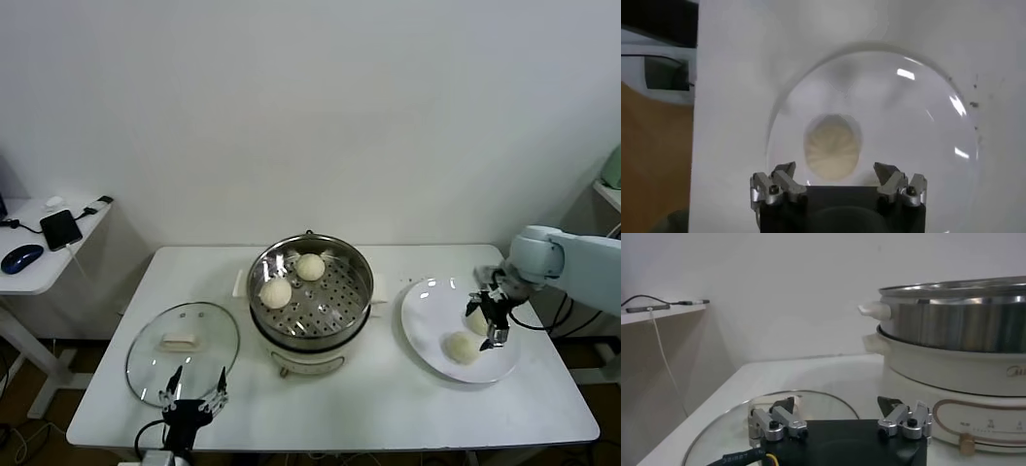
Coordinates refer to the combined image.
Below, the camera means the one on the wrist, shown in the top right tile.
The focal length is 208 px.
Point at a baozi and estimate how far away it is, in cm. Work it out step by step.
Location: (833, 143)
Endpoints: (814, 125), (849, 173)
Size in the image = sqrt((849 - 814)**2 + (173 - 125)**2) = 59 px
True size ~ 9.3 cm
Depth = focal length * true size / size in the image = 208 * 9.3 / 59 = 32.8 cm
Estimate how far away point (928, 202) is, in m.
0.325
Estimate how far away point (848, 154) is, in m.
0.323
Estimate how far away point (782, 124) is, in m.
0.303
